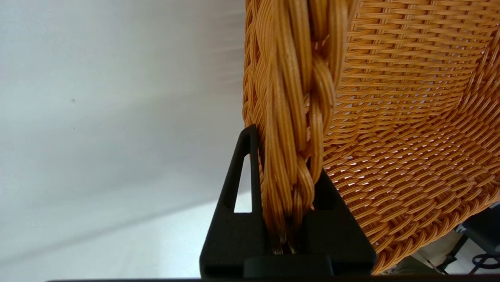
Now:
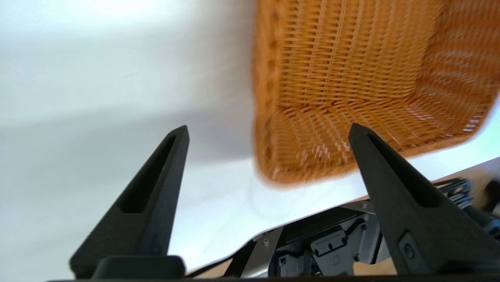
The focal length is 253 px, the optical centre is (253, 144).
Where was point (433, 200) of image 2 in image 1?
on the gripper
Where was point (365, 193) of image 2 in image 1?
hidden
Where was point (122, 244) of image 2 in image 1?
on the gripper
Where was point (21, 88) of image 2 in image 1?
out of view
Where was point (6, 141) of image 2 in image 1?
out of view
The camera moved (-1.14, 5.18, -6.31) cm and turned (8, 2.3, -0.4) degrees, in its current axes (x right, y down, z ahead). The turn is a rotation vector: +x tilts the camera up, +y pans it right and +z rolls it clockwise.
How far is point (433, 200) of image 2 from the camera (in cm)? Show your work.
Match in image 1: it moves with the camera, so can't triangulate
Estimated depth: about 8.0 cm
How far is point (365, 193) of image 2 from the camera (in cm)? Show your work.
Match in image 1: hidden, so can't triangulate
Estimated depth: about 40.9 cm
